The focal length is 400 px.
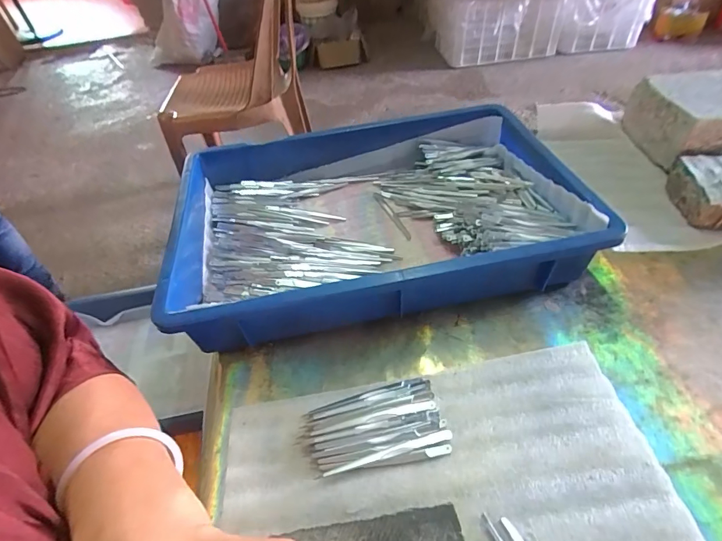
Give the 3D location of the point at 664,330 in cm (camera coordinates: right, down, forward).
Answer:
(28.5, 5.6, 37.5)

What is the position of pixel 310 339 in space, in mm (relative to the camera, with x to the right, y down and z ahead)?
(-51, 69, 398)

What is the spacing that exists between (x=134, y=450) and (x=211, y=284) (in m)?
0.231

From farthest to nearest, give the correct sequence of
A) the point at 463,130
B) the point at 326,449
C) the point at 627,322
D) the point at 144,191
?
the point at 144,191
the point at 463,130
the point at 627,322
the point at 326,449

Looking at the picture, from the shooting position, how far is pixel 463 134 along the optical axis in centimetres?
55.6

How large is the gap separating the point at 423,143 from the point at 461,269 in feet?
0.865

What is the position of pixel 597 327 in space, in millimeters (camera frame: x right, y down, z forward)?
(227, 54, 383)

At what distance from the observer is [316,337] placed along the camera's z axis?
399mm

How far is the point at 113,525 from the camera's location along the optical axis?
0.599 ft

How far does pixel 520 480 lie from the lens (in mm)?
293

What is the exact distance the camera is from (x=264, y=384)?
36.8 cm

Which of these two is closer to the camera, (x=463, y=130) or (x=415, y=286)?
(x=415, y=286)

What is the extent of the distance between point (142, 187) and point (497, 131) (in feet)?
5.341

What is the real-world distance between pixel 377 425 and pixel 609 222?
0.278 m

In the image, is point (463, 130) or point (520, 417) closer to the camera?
point (520, 417)

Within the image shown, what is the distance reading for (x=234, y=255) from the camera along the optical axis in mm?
461

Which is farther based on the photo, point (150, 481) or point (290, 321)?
point (290, 321)

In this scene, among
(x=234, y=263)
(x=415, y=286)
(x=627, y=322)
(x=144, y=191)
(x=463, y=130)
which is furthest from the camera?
(x=144, y=191)

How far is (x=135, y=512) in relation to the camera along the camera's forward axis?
19.0 centimetres

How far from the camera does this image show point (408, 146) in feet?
1.789

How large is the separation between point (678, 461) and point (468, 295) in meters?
0.199

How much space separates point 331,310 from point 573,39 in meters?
2.388

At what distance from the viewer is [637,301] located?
39.8cm
